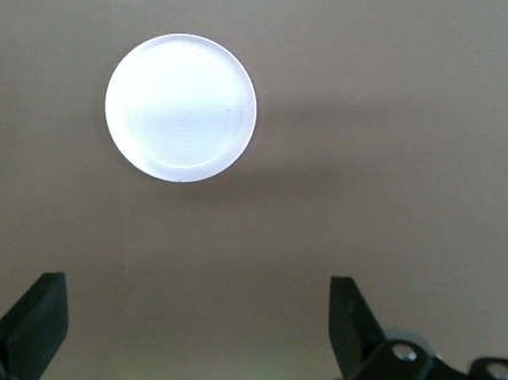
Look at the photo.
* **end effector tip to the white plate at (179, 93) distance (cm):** 41.6
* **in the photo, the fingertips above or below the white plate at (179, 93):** below
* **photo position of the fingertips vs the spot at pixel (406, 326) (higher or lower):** higher
